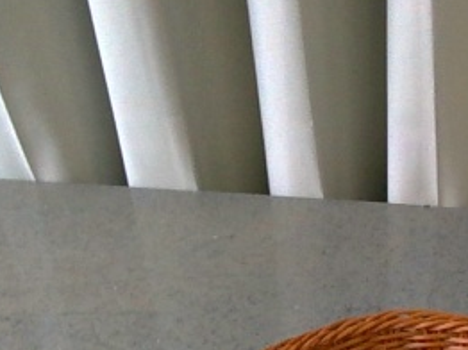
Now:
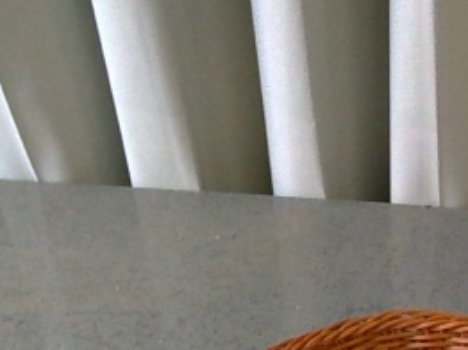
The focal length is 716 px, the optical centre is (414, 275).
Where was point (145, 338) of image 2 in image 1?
[142, 338]
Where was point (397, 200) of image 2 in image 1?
[395, 200]
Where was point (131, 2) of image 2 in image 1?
[128, 1]
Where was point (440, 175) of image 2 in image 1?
[438, 175]
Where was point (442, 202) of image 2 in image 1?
[440, 202]
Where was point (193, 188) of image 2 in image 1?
[191, 188]
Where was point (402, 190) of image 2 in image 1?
[400, 190]
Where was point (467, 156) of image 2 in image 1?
[465, 155]
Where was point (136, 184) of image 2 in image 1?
[133, 184]
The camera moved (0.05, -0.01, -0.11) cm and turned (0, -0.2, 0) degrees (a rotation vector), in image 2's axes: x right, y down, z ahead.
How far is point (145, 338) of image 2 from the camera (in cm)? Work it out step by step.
Match in image 1: (142, 338)
Lens distortion: small
Without the rotation = (142, 338) rotated by (0, 0.2, 0) degrees = (145, 338)
Shift in x = 145 - 145 = 0 px, too small to triangulate
Depth by eye ≈ 52.7 cm
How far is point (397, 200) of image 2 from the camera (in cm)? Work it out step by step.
Match in image 1: (395, 200)
Lens distortion: small
Without the rotation = (395, 200) rotated by (0, 0.2, 0) degrees = (398, 200)
Shift in x = 398 - 397 = 1 px, too small to triangulate
Depth by eye ≈ 72.0 cm
